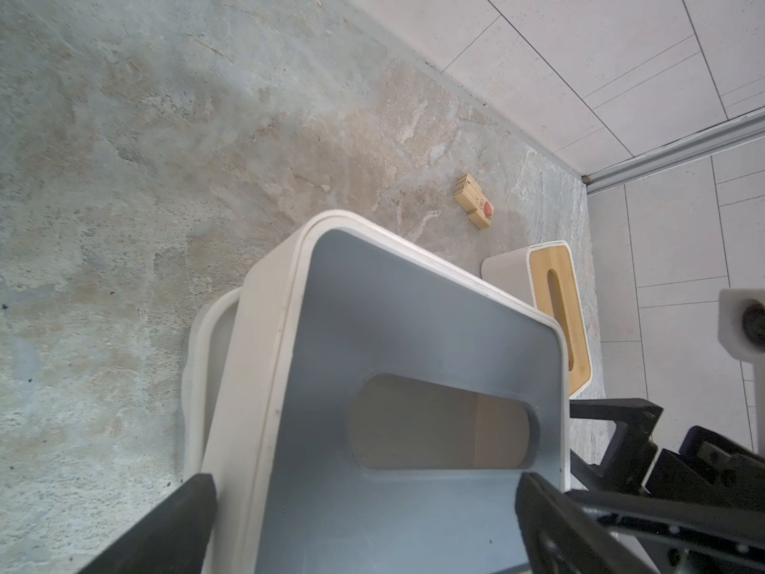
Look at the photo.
how far do the fingers have to go forward to get to the grey-topped box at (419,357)
=> The fingertips would come level with the grey-topped box after a forward move of 37 mm.
how far do the fingers have to go forward to get to the small wooden block
=> The fingertips would come level with the small wooden block after a forward move of 331 mm.
side-to-side offset of the grey-topped box from fingertips
=> The arm's lateral step to align the jaws with the grey-topped box is 19 mm to the right.
